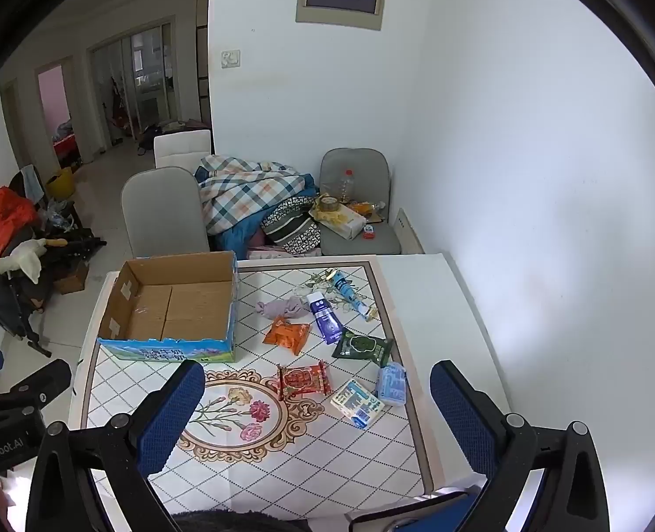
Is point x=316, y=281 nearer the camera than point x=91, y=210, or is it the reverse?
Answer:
point x=316, y=281
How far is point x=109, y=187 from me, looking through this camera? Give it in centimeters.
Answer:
232.6 centimetres
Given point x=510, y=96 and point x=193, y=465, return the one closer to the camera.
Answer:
point x=193, y=465
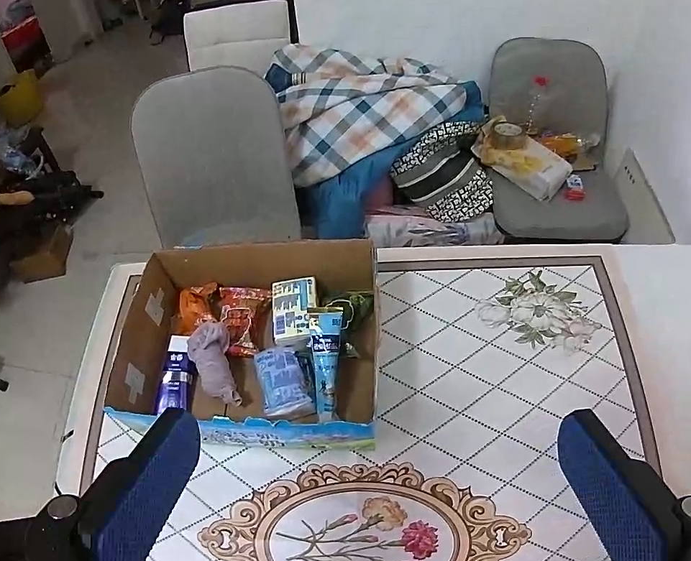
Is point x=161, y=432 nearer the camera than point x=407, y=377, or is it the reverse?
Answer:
point x=161, y=432
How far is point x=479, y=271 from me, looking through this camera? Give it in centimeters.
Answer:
66.3 centimetres
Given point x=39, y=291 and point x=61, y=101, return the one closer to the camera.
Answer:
point x=39, y=291
